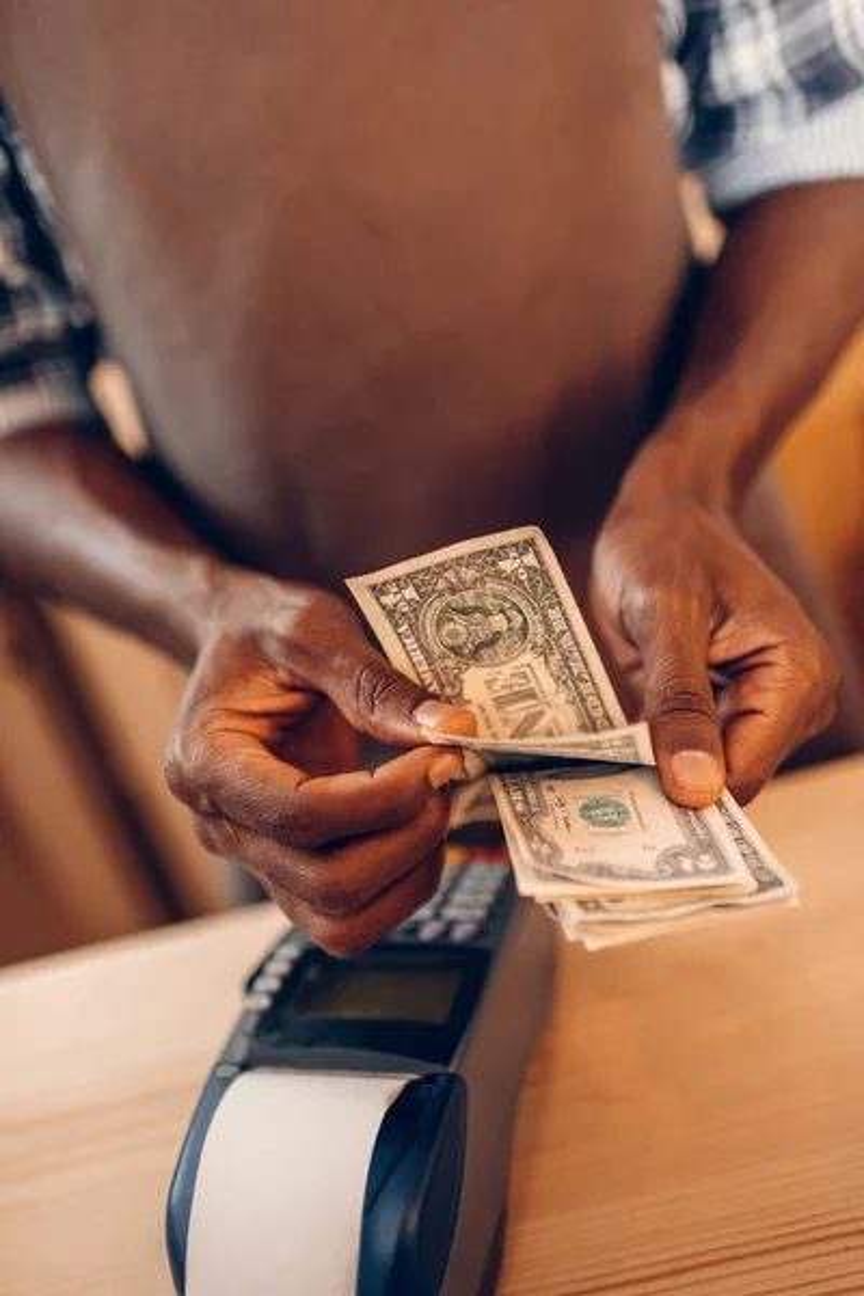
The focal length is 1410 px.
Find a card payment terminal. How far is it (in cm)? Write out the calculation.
Location: (443, 1063)
Opposite edges: (327, 1292), (469, 852)
Span in pixels = √((469 - 327)² + (1292 - 852)²) = 462 px
True span ≈ 13.5 cm
Distance from the camera = focal length × true span / span in pixels = 1410 × 13.5 / 462 = 41.2 cm
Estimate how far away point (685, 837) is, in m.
0.379
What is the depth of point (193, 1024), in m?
0.500
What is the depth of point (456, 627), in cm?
39.1
